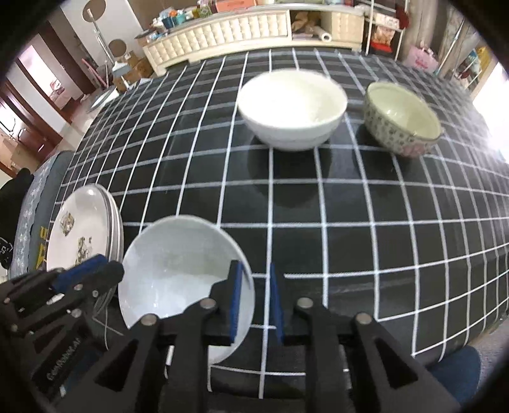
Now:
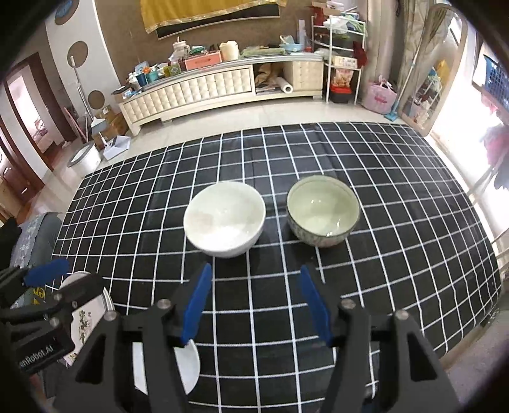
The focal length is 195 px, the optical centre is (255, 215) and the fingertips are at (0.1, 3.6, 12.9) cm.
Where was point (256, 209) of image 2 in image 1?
[330, 98]
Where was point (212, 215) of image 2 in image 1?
[275, 96]
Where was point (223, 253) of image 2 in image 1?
[291, 135]
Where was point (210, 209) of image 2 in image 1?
[271, 91]
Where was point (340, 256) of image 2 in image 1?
[419, 174]
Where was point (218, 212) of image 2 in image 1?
[281, 95]
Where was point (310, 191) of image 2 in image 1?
[383, 99]
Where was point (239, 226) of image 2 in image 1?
[309, 113]
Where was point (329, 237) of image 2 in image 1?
[419, 139]
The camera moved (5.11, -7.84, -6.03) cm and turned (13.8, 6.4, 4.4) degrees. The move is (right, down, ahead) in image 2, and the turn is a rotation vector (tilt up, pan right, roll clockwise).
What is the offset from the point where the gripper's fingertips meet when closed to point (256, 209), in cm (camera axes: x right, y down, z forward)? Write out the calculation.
Match in image 1: (330, 98)
Lens distortion: too large to triangulate
Depth by eye ~ 27.0 cm
Right of the camera = (x - centre x) * depth / focal length = (256 - 255) * 27.0 / 195 = 0.1 cm
Down from the camera = (y - centre y) * depth / focal length = (209 - 215) * 27.0 / 195 = -0.8 cm
Offset = (right, down, depth) - fingertips = (0.1, -0.8, 27.0) - (0.1, 3.6, 12.9) = (0.0, -4.4, 14.1) cm
Would the fingertips close on that exact spot? no
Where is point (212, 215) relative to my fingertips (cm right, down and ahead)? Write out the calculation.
Match in image 1: (275, 96)
Lens distortion: too large to triangulate
Depth by eye ~ 28.7 cm
Right of the camera = (x - centre x) * depth / focal length = (212 - 255) * 28.7 / 195 = -6.3 cm
Down from the camera = (y - centre y) * depth / focal length = (215 - 215) * 28.7 / 195 = 0.0 cm
Offset = (right, down, depth) - fingertips = (-6.3, 0.0, 28.7) - (0.1, 3.6, 12.9) = (-6.4, -3.6, 15.8) cm
Would the fingertips close on that exact spot? no
